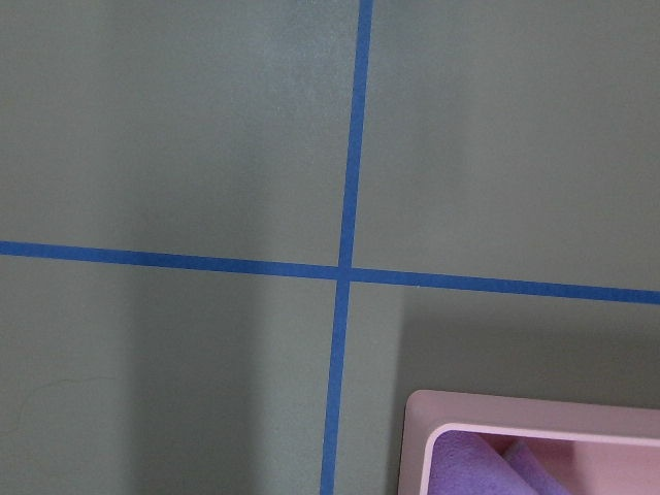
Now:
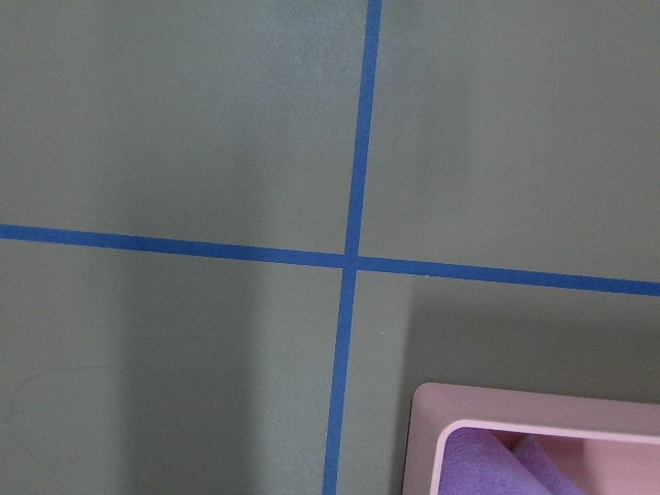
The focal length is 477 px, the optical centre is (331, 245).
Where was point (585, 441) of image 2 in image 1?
[574, 444]
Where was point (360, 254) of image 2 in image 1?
[353, 266]
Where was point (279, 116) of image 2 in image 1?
[275, 134]
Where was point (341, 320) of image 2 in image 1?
[336, 330]
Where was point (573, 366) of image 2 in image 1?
[561, 372]
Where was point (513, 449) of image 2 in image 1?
[503, 453]
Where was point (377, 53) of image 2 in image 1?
[368, 74]
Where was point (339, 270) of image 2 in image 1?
[333, 282]
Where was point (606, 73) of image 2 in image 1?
[587, 90]
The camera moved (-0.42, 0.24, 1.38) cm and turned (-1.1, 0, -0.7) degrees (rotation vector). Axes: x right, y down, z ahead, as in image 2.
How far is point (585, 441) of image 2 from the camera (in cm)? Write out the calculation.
Same point in image 1: (574, 444)
Lens distortion: small
Corrected for the turn = (574, 444) rotated by (1.1, 0, 0.7) degrees = (570, 436)
Disparity in x = 570 - 585 = -15 px
Pixels from centre = 570 - 331 = 239 px
Depth = (focal length * move right - pixels from centre * move ahead) / disparity = (477 * (-0.42) - 239 * 1.38) / (-15) = (-200.34 - 329.82) / (-15) = -530.16 / (-15) = 35.3 cm
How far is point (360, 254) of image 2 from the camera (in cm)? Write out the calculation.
Same point in image 1: (353, 266)
Lens distortion: small
Corrected for the turn = (353, 266) rotated by (1.1, 0, 0.7) degrees = (353, 257)
Disparity in x = 353 - 360 = -7 px, too small to triangulate
Depth by eye ≈ 34.1 cm
